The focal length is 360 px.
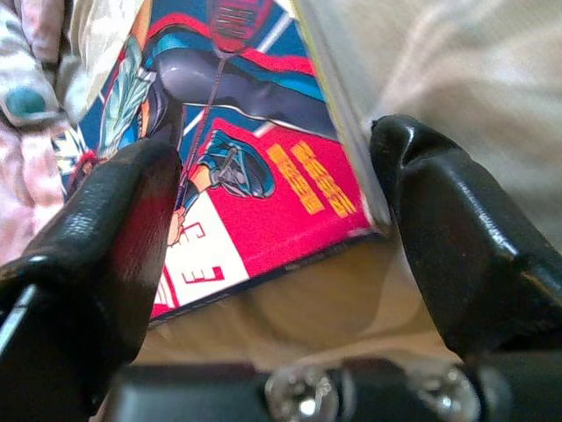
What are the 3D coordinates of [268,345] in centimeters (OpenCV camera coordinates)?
(-0.4, 5.4, 14.1)

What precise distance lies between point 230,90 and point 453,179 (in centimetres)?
8.2

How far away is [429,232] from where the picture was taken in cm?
7.3

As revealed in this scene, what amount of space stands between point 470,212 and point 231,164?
3.17 inches

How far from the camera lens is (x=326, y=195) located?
9.9 cm

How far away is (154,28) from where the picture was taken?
16.0cm

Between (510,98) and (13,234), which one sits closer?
(510,98)

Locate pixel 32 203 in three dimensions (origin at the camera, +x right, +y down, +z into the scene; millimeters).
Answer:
(-201, -5, 290)

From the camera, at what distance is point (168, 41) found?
15.0cm

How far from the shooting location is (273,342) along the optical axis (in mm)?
139

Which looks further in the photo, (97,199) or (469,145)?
(469,145)

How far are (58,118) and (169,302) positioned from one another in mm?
285

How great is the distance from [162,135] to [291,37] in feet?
0.23

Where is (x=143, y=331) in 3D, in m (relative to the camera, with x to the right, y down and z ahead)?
(-0.028, 0.025, 0.073)

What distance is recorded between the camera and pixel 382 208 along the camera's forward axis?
8.8 centimetres

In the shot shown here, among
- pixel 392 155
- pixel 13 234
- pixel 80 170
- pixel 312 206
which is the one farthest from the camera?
pixel 13 234

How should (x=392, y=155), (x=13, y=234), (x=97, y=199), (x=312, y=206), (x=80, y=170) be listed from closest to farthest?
(x=97, y=199)
(x=392, y=155)
(x=312, y=206)
(x=80, y=170)
(x=13, y=234)

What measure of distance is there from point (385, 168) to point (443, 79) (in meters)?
0.03

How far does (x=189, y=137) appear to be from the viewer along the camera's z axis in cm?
13.9

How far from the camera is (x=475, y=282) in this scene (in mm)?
62

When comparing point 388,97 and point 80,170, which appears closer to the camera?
point 388,97

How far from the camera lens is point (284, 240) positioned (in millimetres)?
109

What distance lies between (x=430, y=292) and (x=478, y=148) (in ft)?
0.12
